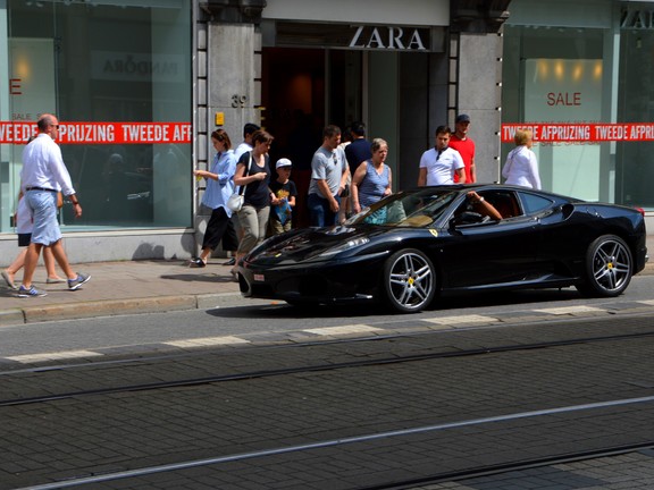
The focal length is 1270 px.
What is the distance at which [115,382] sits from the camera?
878cm

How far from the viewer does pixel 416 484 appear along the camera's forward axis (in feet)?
20.3

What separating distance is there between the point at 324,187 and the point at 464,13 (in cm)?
522

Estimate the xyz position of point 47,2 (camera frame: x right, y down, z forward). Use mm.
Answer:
(-3632, -3146, 16390)

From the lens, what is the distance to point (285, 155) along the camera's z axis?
19.6 metres

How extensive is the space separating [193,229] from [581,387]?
948cm

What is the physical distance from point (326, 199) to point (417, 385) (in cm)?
636

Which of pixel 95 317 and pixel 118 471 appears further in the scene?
pixel 95 317

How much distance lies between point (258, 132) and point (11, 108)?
3.59 m

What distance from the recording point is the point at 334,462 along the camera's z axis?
6.65 metres

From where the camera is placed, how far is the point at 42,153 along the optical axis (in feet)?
43.9

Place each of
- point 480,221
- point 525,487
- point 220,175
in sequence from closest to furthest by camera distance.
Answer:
point 525,487 → point 480,221 → point 220,175

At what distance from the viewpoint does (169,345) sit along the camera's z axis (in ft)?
34.3

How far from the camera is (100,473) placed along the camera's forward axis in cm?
641

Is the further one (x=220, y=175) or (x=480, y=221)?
(x=220, y=175)

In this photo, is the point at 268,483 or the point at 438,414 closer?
the point at 268,483

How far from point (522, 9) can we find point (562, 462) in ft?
46.0

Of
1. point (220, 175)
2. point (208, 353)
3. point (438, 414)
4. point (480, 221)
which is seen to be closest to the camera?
point (438, 414)

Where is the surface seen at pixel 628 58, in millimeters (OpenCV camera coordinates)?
(4913, -3044, 20670)

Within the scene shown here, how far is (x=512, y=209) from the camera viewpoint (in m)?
12.9

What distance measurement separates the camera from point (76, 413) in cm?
784

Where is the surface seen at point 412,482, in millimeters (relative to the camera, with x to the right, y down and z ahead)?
(421, 1167, 6215)

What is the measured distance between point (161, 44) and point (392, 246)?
21.9 feet
